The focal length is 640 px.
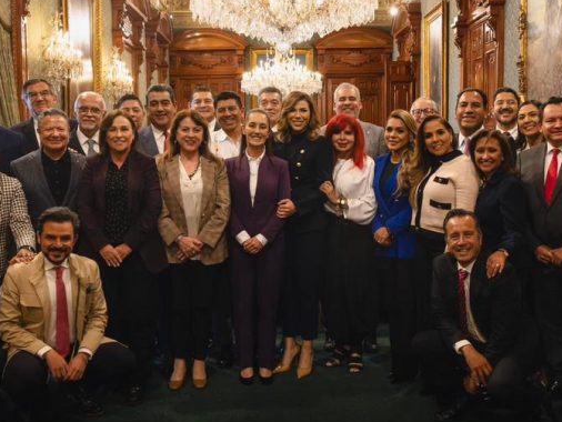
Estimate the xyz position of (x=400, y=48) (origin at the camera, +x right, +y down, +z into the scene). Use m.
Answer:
(2.66, -3.63, 14.04)

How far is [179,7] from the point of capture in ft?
49.2

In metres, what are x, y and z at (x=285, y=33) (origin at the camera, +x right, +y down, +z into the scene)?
(0.06, -2.26, 8.08)

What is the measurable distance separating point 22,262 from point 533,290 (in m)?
2.63

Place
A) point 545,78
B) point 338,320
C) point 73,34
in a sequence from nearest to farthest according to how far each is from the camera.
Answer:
point 338,320 → point 545,78 → point 73,34

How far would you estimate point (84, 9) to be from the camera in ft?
27.9

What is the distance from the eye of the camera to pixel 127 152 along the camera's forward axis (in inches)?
144

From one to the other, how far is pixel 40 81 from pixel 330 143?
7.17 ft

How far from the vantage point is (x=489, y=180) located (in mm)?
3389

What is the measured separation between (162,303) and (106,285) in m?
0.42

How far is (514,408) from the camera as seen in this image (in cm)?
311

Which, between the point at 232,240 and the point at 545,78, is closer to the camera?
the point at 232,240

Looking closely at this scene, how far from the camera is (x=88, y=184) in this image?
3.58 m

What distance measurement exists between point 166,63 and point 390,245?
11.6 metres

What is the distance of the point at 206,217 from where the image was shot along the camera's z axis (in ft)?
12.3

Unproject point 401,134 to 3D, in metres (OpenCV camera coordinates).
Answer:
(0.71, -0.45, 3.74)

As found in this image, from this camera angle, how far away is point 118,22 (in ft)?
32.5

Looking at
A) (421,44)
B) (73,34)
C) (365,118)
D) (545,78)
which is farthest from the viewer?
(365,118)

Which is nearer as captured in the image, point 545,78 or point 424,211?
point 424,211

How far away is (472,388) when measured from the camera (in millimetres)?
3121

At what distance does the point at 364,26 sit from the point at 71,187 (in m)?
12.4

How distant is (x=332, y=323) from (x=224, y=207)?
1.02 m
